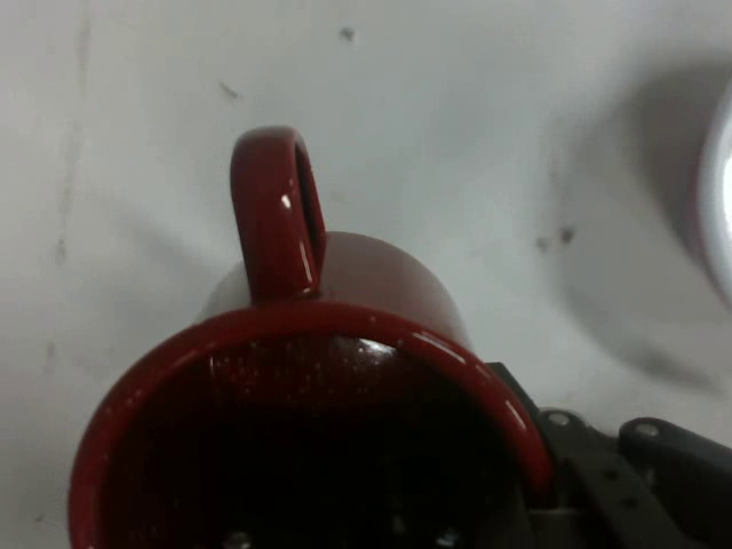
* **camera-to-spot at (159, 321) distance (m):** 0.296
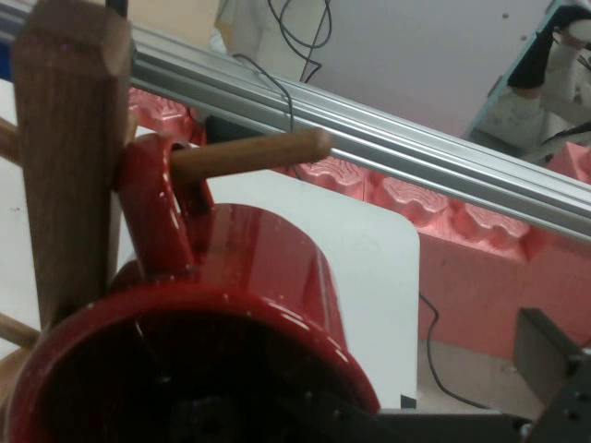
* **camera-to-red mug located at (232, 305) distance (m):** 0.128
